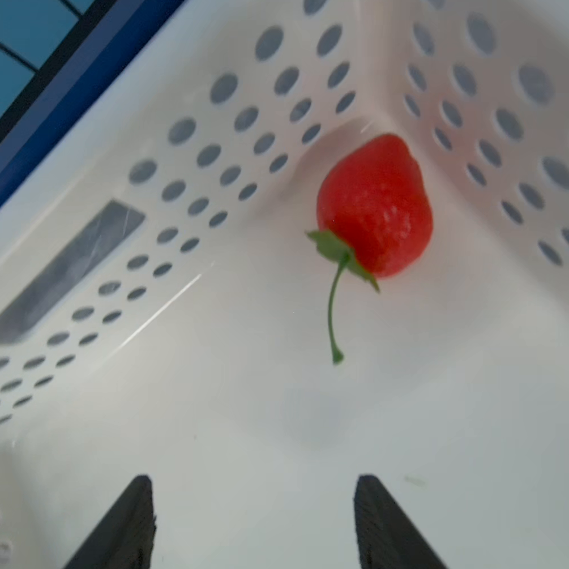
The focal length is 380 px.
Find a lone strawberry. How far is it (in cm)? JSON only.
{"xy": [376, 207], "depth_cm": 11.9}
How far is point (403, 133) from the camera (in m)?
0.142
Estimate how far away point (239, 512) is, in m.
0.155
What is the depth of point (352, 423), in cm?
14.3
